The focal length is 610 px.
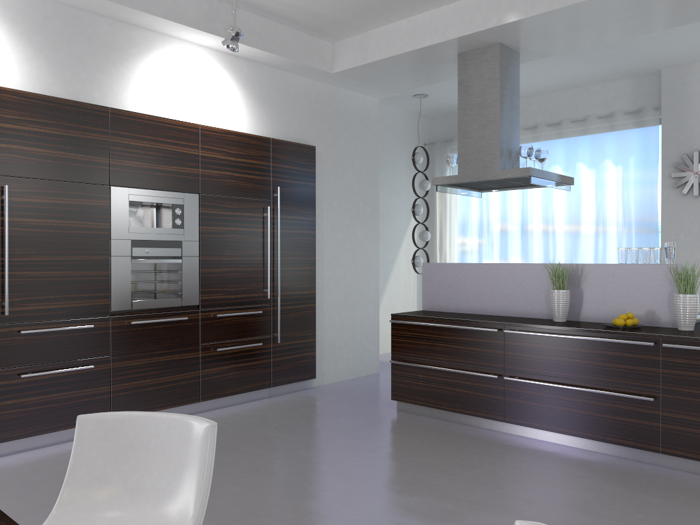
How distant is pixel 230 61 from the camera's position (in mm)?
5530

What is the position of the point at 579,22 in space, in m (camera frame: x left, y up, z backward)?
(-1.81, 1.89, -4.77)

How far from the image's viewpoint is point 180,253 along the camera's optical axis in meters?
5.09

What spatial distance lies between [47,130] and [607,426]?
14.4 ft

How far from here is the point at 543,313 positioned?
4.89 meters

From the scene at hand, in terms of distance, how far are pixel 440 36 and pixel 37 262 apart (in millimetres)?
3678

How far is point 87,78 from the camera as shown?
4560mm

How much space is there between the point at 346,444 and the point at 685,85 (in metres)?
5.55

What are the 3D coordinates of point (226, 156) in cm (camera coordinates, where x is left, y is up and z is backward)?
(110, 95, -543)

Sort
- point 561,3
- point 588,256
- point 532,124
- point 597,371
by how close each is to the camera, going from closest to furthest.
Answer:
point 597,371
point 561,3
point 588,256
point 532,124

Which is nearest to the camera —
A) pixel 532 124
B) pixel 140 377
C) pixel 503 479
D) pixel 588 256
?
pixel 503 479

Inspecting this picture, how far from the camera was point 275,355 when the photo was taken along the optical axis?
19.2 ft

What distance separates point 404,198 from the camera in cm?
888

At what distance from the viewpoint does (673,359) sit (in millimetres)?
3818

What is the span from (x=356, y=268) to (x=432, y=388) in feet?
6.89

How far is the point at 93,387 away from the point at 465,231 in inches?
226

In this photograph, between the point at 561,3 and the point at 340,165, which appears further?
the point at 340,165

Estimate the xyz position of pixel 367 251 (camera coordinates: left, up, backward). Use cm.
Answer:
(-20, 13, -695)

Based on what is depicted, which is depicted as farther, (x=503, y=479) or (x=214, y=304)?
(x=214, y=304)

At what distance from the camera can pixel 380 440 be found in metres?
4.47

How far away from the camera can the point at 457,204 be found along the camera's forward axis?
8830 millimetres

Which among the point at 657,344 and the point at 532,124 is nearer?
the point at 657,344

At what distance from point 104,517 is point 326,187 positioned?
4799 millimetres
